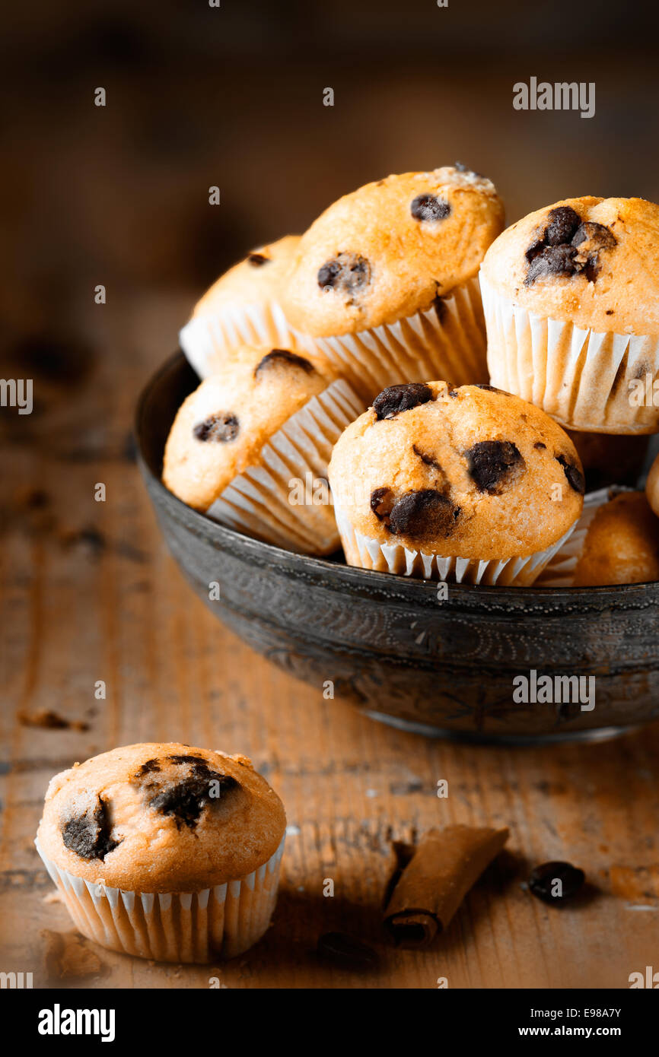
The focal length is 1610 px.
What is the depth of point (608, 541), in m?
0.350
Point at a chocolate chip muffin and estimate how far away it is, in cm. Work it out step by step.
Location: (454, 485)
Edges: (329, 473), (581, 493)
Apparent size = √((581 - 329)² + (493 - 473)²) = 253 px
Actual size ≈ 5.2 cm
Distance = focal length × actual size / apparent size = 1610 × 5.2 / 253 = 33.1 cm
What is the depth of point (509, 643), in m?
0.342
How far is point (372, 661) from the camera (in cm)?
35.8
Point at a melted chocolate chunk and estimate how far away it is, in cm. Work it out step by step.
Location: (568, 246)
Edges: (529, 265), (607, 228)
Apparent size = √((607 - 529)² + (265 - 228)²) = 86 px
Actual size ≈ 1.8 cm
Distance = focal length × actual size / apparent size = 1610 × 1.8 / 86 = 33.7 cm
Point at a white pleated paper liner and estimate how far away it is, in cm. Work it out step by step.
Location: (173, 915)
Edges: (69, 912), (270, 916)
Apparent size = √((270 - 69)² + (916 - 912)²) = 201 px
Actual size ≈ 4.0 cm
Distance = focal length × actual size / apparent size = 1610 × 4.0 / 201 = 32.0 cm
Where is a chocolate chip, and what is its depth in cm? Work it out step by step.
Location: (190, 791)
Edges: (160, 814), (218, 772)
Apparent size = √((218 - 160)² + (814 - 772)²) = 72 px
Actual size ≈ 1.4 cm
Distance = focal length × actual size / apparent size = 1610 × 1.4 / 72 = 31.3 cm
